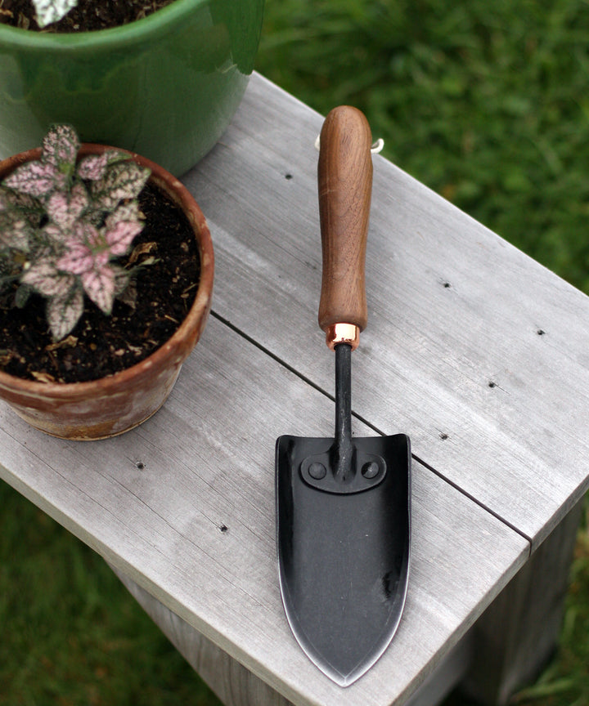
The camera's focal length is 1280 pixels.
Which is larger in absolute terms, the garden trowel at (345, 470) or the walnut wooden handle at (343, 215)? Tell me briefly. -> The garden trowel, in real size.
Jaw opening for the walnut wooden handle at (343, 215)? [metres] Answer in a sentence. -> It's about 0.026 m across.
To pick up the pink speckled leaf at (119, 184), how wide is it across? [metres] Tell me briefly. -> About 0.017 m, judging by the image.
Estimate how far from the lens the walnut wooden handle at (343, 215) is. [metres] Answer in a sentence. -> That's 0.677 m.
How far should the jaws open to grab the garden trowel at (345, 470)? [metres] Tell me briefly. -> Around 0.067 m, I'd say.
